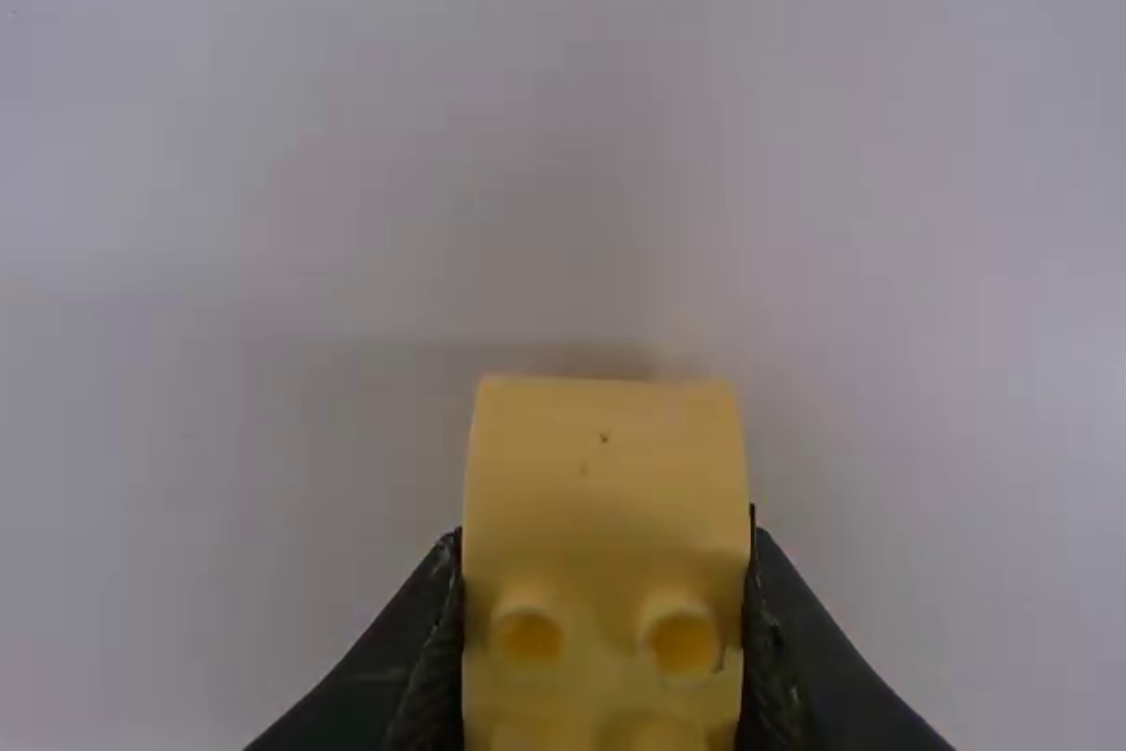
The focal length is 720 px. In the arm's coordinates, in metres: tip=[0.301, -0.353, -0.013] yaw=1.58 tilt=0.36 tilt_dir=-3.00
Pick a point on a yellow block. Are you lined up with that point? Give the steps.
Yellow block: pixel (605, 500)
Where the gripper would land: (583, 576)
Error right in the image ≈ 0.003 m
Error up in the image ≈ 0.014 m
Image right, in the arm's axes = (cos(yaw), sin(yaw)) = (cos(1.58), sin(1.58)) = (-0.009, 1.000)
Image up, in the arm's axes = (-sin(yaw), cos(yaw)) = (-1.000, -0.009)
Move = error right · image right + error up · image up = 0.003 · (-0.009, 1.000) + 0.014 · (-1.000, -0.009) = (-0.014, 0.003) m
Target = tip + move = (0.301, -0.353) + (-0.014, 0.003) = (0.287, -0.350) m
Distance to move = √((-0.014)² + 0.003²) = 0.014 m
Lined up (within 0.02 m)? 0.014 < 0.02, so yes
